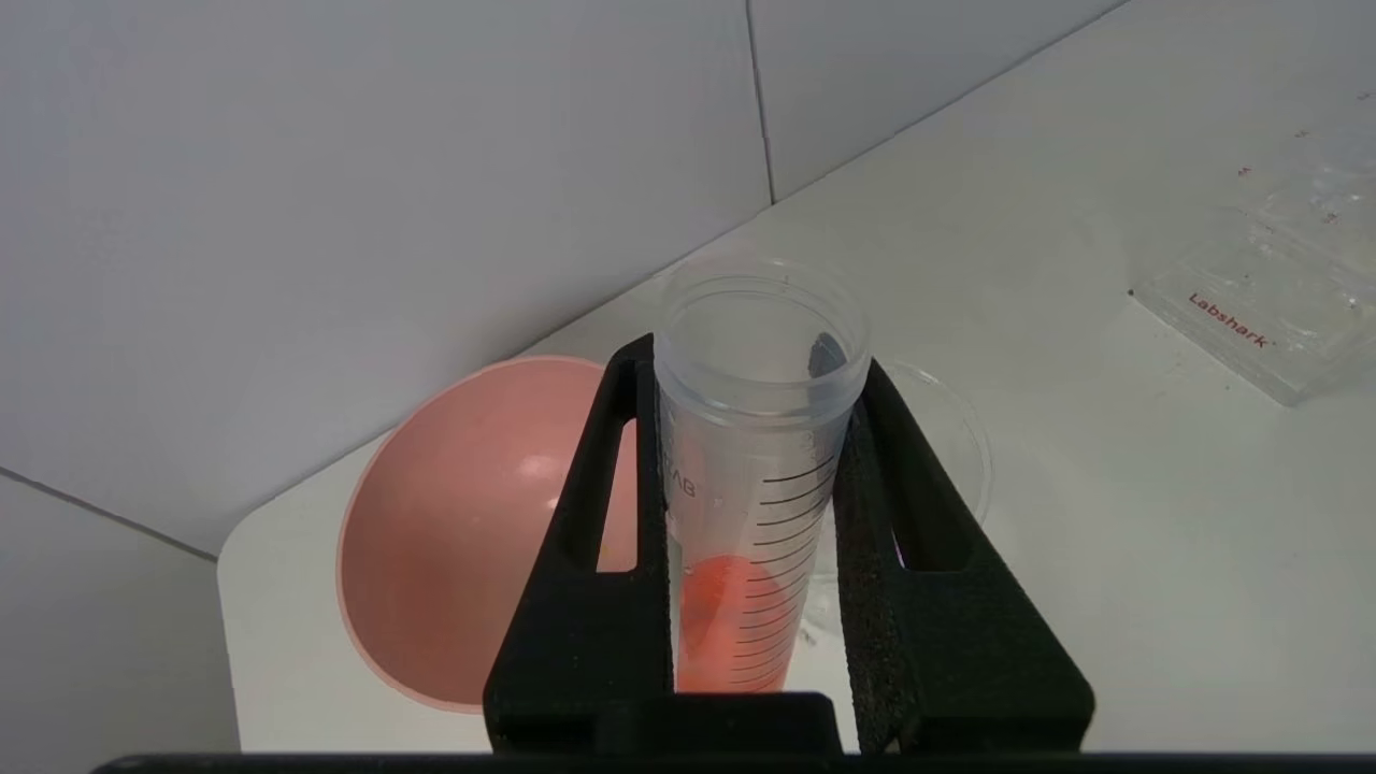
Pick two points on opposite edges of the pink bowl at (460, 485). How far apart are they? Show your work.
True span: about 14.0 cm
Opposite edges: (387, 682), (505, 361)
Apparent span = sqrt((505 - 387)^2 + (682 - 361)^2) = 342 px
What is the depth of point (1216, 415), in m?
0.315
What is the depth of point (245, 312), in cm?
31.2
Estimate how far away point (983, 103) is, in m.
0.450
